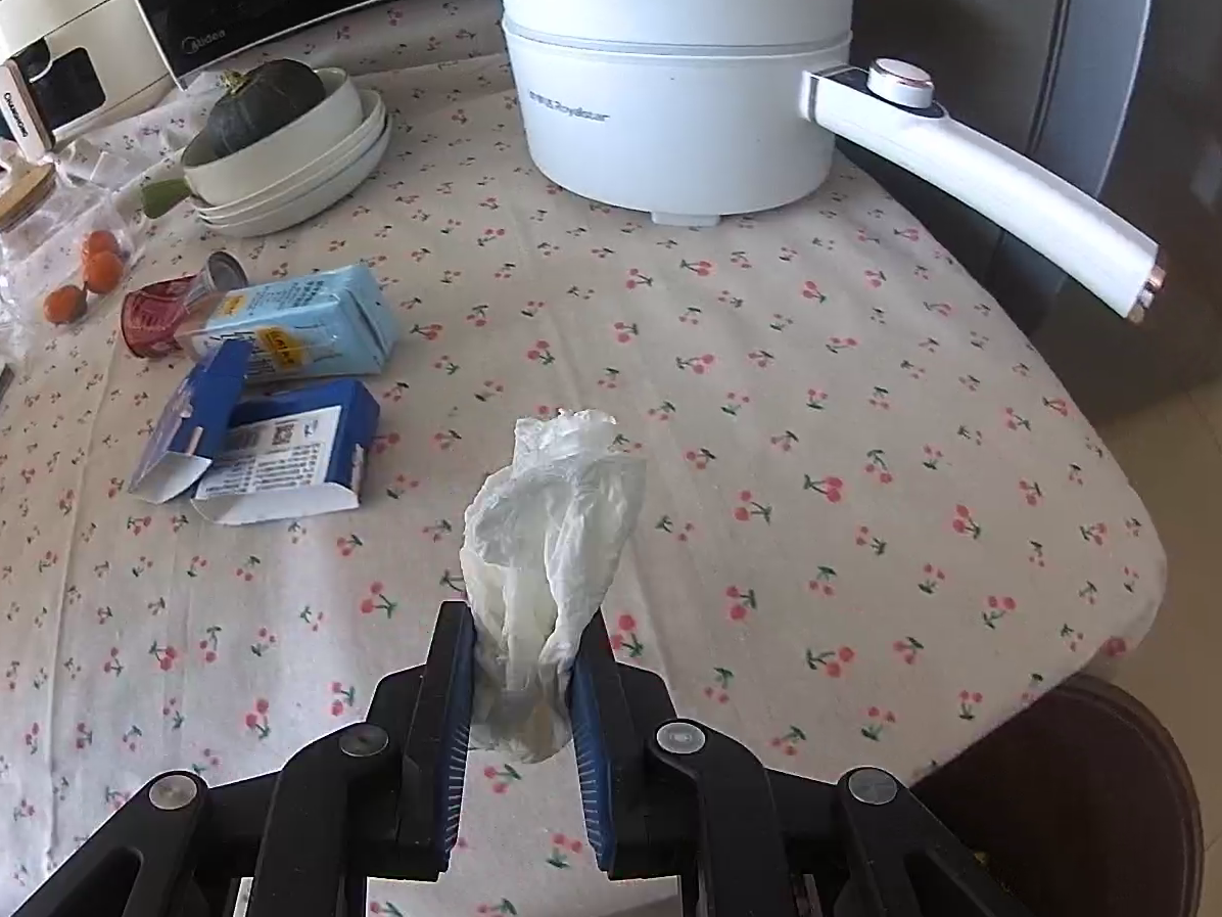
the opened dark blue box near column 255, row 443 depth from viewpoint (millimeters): 279
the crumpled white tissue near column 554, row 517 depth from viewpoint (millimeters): 107
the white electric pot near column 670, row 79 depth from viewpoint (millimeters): 274
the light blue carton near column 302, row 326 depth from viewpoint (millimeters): 287
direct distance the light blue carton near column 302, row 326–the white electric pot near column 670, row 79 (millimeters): 224
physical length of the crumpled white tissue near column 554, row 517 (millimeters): 67
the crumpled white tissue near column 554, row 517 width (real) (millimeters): 27
